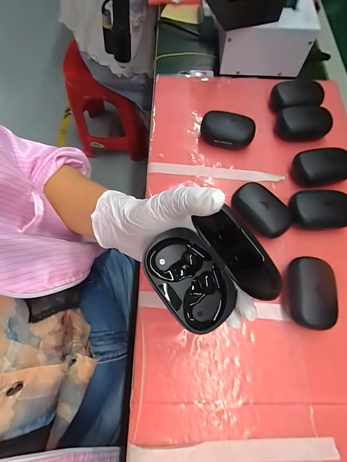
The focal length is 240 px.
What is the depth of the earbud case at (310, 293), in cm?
29.6
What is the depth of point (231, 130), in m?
0.371
